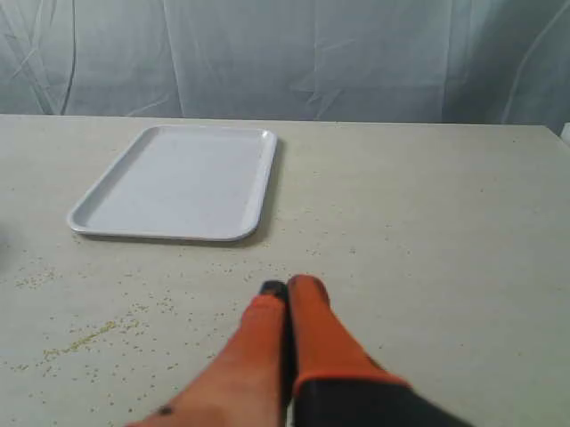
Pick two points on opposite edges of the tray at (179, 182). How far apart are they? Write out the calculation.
True span ≈ 19.4 cm
Edge pixels: (100, 178), (266, 186)
Span in pixels = √((266 − 100)² + (186 − 178)²) = 166 px
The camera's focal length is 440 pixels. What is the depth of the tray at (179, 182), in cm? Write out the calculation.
Distance = focal length × true span ÷ span in pixels = 440 × 19.4 ÷ 166 = 51.4 cm
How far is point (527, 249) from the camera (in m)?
0.422
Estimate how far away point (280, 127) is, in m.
0.659
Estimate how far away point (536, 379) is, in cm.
30.5
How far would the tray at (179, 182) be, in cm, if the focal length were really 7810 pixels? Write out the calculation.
Distance = focal length × true span ÷ span in pixels = 7810 × 19.4 ÷ 166 = 912.7 cm
